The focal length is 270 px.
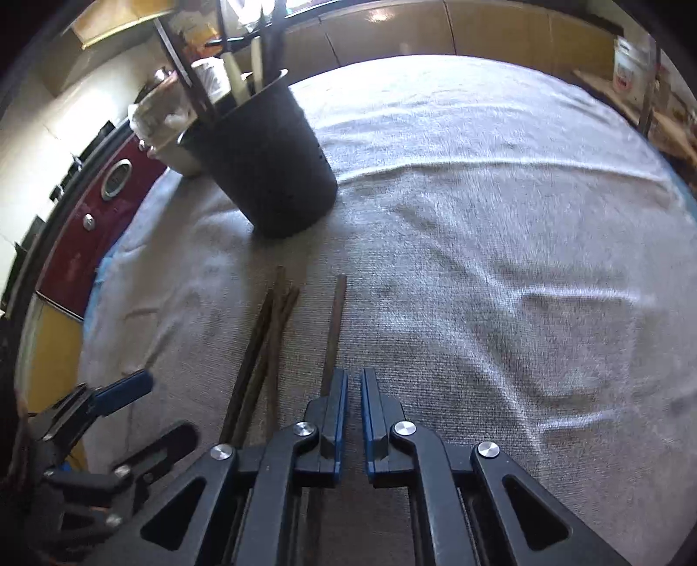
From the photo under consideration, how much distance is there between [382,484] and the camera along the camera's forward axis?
0.220ft

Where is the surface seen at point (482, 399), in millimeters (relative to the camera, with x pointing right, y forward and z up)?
(60, 108, -43)

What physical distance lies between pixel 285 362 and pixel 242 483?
3.38 inches

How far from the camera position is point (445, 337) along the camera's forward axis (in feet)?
0.411

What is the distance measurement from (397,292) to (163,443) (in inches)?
5.71

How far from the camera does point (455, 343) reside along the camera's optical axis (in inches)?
4.83

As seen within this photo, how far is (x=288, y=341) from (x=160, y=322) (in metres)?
0.153

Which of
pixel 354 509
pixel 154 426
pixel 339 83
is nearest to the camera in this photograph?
pixel 354 509

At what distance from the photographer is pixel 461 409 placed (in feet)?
0.359

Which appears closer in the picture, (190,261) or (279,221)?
(279,221)

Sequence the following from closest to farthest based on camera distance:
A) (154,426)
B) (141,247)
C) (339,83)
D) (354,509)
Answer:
(354,509) → (154,426) → (141,247) → (339,83)

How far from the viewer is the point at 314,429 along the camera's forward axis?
0.258 feet

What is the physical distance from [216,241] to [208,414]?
0.491ft

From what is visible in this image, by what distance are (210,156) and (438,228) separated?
5.53 inches

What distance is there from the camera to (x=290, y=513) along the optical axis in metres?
0.051

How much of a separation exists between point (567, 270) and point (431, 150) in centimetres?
13.8

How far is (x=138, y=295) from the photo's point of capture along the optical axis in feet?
0.787

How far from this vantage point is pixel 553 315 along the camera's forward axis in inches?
4.33

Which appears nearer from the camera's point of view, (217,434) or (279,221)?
(217,434)

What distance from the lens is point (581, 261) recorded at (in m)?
0.113

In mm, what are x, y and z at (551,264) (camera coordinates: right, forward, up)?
(113, 120, 24)

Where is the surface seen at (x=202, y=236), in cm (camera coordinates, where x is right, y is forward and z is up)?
(-15.0, 23.0, 7.1)

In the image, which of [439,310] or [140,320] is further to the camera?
[140,320]
